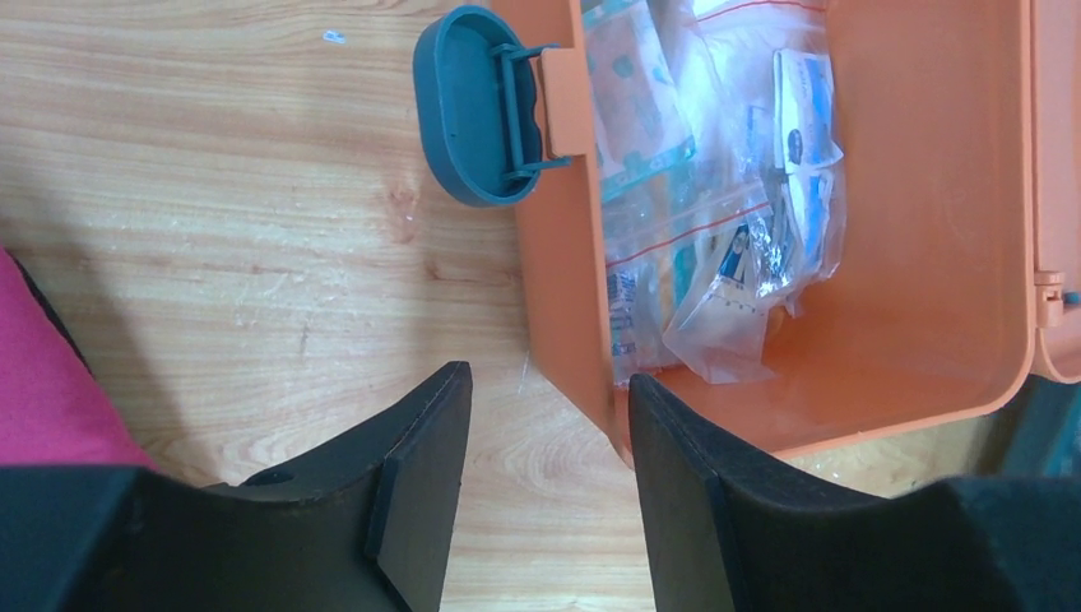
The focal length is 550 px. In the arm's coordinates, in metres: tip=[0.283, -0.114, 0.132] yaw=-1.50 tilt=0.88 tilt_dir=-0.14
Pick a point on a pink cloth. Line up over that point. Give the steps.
Pink cloth: pixel (61, 426)
Spot straight below the gripper: (488, 343)
Error right in the image ≈ -0.154 m
Error up in the image ≈ -0.025 m
Image right, in the arm's axes = (cos(yaw), sin(yaw)) = (cos(-1.50), sin(-1.50)) = (0.071, -0.997)
Image up, in the arm's axes = (-sin(yaw), cos(yaw)) = (0.997, 0.071)
Move = error right × image right + error up × image up = -0.154 × (0.071, -0.997) + (-0.025) × (0.997, 0.071) = (-0.036, 0.152) m
Target = tip + move = (0.283, -0.114) + (-0.036, 0.152) = (0.247, 0.038) m
Length of the move = √((-0.036)² + 0.152²) = 0.156 m
Lined up already (within 0.02 m)? 0.156 ≥ 0.02, so no
